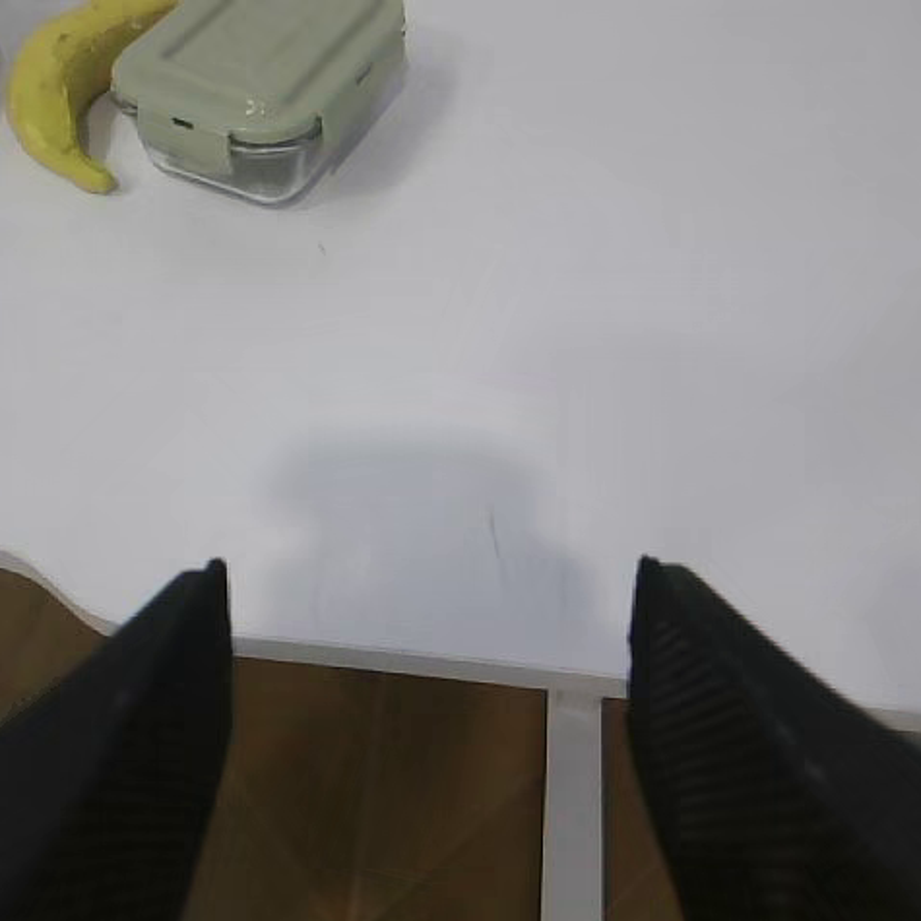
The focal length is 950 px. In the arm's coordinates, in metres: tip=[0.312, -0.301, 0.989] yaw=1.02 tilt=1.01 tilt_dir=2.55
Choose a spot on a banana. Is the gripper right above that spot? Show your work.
Banana: at (64, 63)
Going straight down, the gripper lands at: (372, 880)
Offset right in the image ≈ -0.156 m
Offset up in the image ≈ 0.365 m
Image right, in the arm's axes = (cos(yaw), sin(yaw)) = (cos(1.02), sin(1.02)) = (0.523, 0.852)
Image up, in the arm's axes = (-sin(yaw), cos(yaw)) = (-0.852, 0.523)
Move = offset right * image right + offset up * image up = -0.156 * (0.523, 0.852) + 0.365 * (-0.852, 0.523) = (-0.393, 0.058) m
Target = tip + move = (0.312, -0.301) + (-0.393, 0.058) = (-0.081, -0.243) m
Distance to move = sqrt((-0.393)^2 + 0.058^2) = 0.397 m
Lined up (within 0.02 m)? 0.397 >= 0.02, so no
